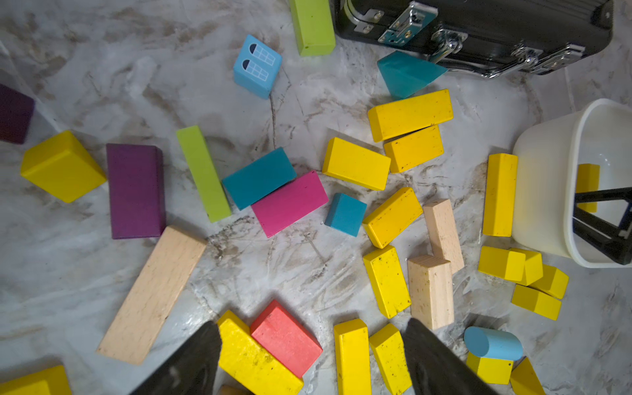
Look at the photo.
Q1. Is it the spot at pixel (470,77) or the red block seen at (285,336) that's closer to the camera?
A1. The red block seen at (285,336).

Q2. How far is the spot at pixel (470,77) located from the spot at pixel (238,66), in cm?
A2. Approximately 25.7 centimetres.

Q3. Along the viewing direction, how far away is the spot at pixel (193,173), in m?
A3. Approximately 0.146 metres.

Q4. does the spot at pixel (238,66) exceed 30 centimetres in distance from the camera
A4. No.

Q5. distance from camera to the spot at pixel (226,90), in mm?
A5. Approximately 177 millimetres.

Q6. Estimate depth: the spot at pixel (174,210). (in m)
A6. Approximately 0.169 metres.

